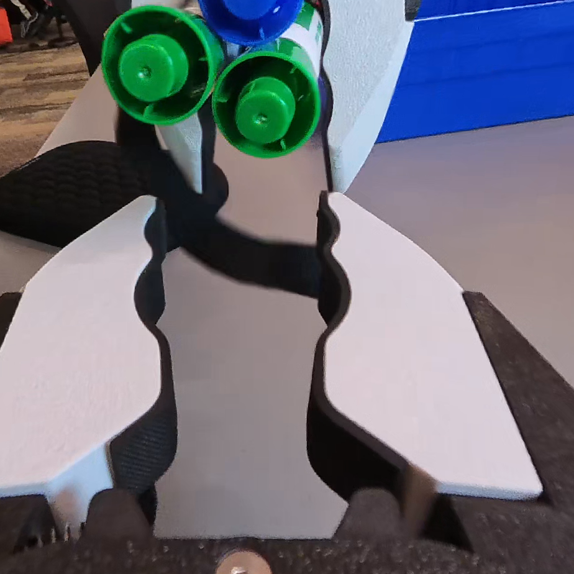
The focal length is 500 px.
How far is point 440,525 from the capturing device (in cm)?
6.8

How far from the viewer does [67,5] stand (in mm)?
899

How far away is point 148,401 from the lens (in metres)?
0.073

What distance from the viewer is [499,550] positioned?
62 millimetres

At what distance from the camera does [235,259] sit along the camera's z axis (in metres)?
0.162

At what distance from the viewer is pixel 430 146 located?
426 mm

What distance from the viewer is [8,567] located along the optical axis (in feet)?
0.170

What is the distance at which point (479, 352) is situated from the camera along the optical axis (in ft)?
0.280
